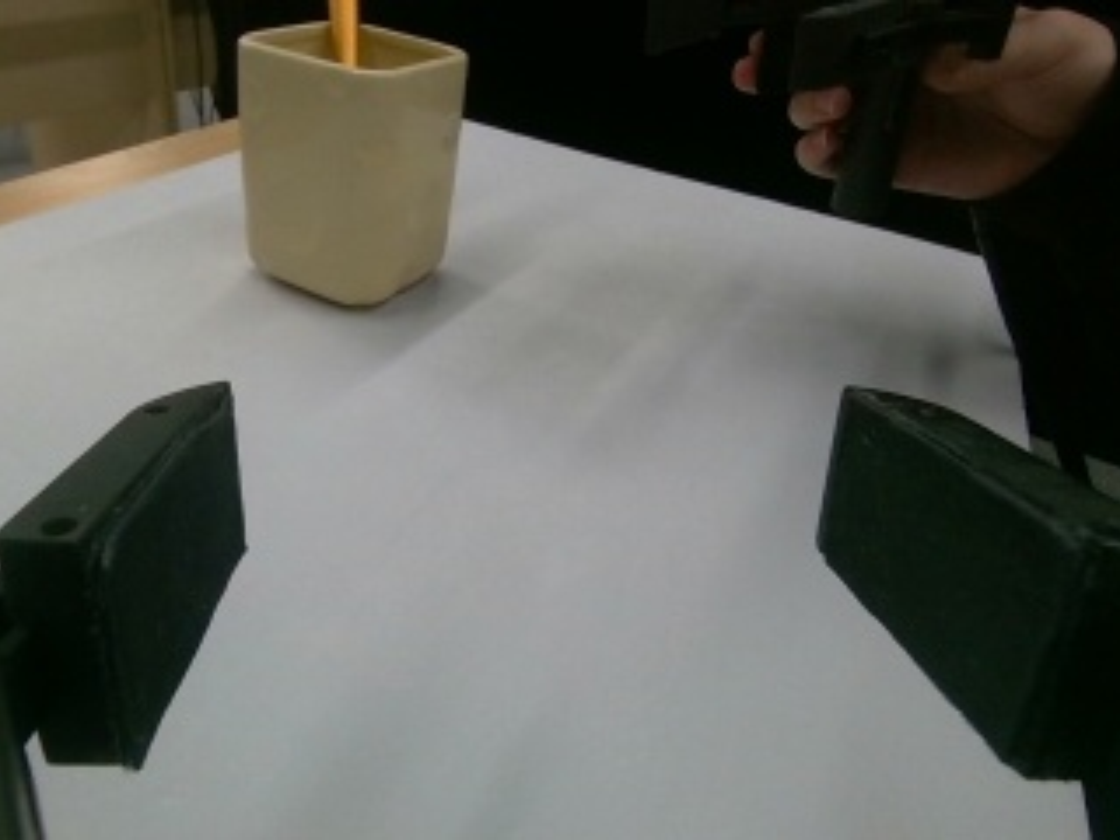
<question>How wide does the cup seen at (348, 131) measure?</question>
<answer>Approximately 9.7 cm</answer>
